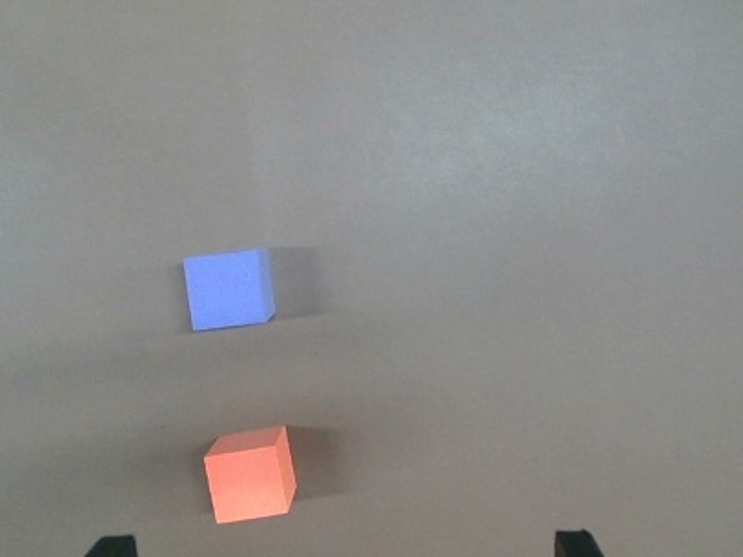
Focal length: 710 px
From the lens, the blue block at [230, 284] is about 22.5 in away.
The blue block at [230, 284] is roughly 2.6 in across.
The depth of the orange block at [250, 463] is 23.3 in.
